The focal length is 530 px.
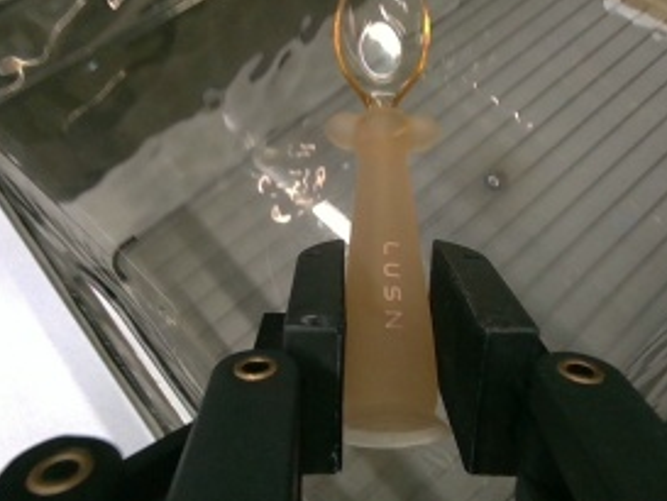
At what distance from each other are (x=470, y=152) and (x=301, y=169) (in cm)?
6.6

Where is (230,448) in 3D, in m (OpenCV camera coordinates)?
(-0.011, 0.021, 0.057)

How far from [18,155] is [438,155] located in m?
0.141

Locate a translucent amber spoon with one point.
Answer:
[379,230]

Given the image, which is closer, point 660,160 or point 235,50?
point 235,50

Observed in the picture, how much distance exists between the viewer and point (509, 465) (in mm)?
75

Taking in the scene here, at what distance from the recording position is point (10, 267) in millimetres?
196

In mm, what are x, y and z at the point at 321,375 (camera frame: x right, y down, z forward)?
(-2, 17, 75)

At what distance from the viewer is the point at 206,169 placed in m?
0.199

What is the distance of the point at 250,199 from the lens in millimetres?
202

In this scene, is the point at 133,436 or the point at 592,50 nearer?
the point at 133,436

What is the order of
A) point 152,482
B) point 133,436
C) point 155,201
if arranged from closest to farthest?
point 152,482 → point 133,436 → point 155,201

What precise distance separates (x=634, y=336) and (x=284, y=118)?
14.7 centimetres

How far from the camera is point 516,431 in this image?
0.074 meters

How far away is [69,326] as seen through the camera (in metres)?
0.185

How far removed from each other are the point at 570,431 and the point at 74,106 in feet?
0.460

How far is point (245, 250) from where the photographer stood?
193 millimetres

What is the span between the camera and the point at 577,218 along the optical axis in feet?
0.623
